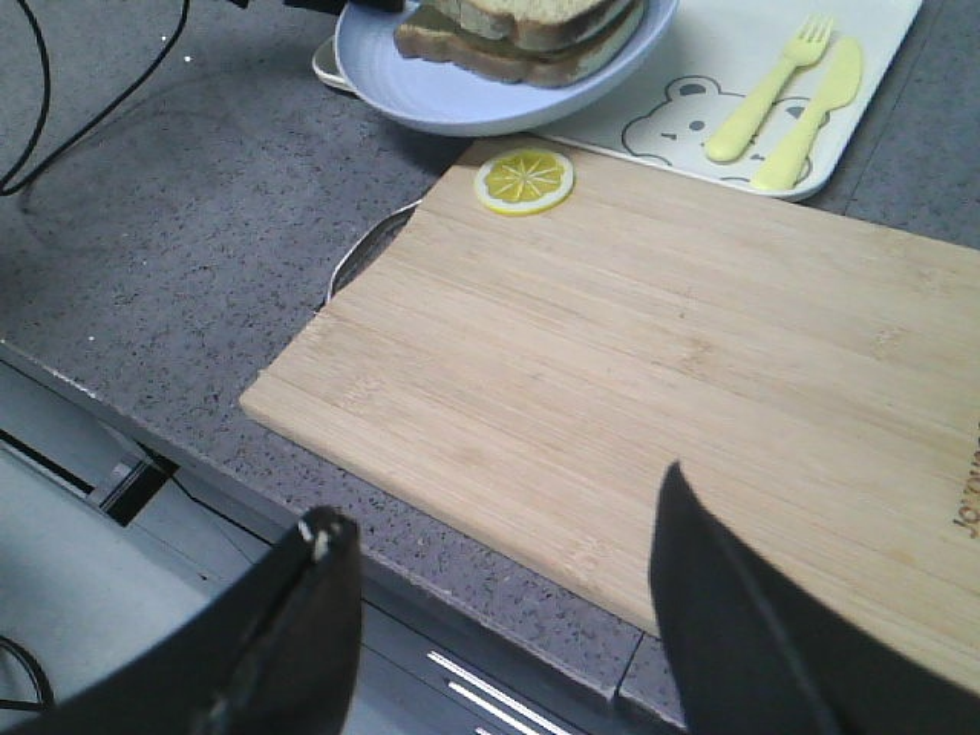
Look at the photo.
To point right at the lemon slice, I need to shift 0.018 m right and 0.010 m up.
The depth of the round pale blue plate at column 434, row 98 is 0.501 m.
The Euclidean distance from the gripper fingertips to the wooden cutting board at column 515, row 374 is 0.241 m.
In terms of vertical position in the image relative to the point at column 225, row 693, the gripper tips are further up.
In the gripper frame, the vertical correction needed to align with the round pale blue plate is 0.051 m up.
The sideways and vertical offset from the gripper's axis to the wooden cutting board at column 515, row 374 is 0.010 m right and 0.065 m down.
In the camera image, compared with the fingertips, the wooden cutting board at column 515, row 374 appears higher.
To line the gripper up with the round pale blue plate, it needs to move 0.040 m left.
